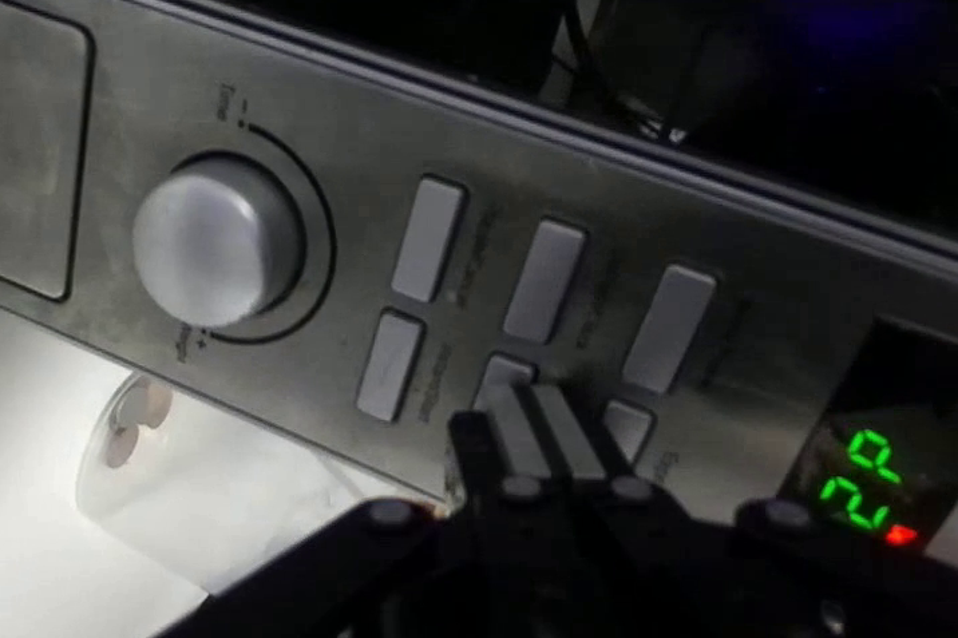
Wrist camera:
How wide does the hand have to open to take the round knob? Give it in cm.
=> 3.5
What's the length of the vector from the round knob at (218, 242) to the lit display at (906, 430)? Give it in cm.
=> 12.4
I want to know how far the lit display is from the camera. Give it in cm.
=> 16.1
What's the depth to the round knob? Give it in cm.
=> 18.6
